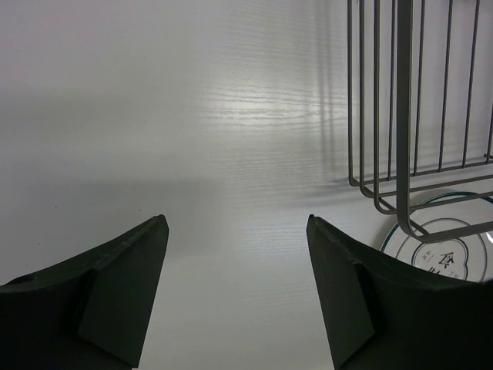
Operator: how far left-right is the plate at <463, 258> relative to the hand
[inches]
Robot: Right by 10.3 inches
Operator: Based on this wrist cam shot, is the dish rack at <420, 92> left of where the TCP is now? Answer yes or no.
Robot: No
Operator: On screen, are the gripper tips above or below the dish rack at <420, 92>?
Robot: Below
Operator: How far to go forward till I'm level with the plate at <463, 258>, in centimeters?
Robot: 7.8 centimeters
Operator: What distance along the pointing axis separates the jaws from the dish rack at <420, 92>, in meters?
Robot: 0.172 meters
